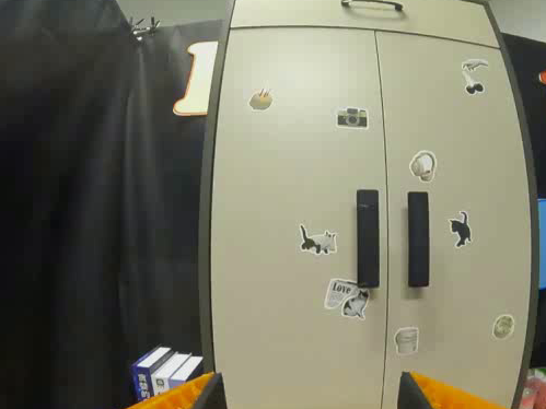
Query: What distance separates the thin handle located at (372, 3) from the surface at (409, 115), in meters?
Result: roughly 0.274 m
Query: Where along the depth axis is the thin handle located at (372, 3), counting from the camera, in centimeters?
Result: roughly 53.1 cm
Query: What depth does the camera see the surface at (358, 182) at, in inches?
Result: roughly 19.0 in
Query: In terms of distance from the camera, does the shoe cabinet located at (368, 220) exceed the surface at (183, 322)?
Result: no
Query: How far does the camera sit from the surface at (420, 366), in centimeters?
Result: roughly 44.0 cm
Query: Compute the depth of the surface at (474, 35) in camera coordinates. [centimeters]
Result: roughly 50.5 cm
